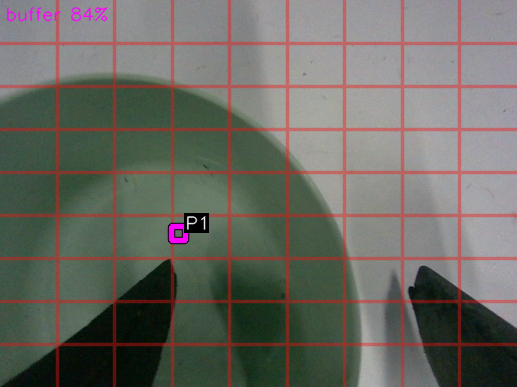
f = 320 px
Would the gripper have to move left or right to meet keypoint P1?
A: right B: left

B

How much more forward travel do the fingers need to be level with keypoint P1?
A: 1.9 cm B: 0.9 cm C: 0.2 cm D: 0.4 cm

A

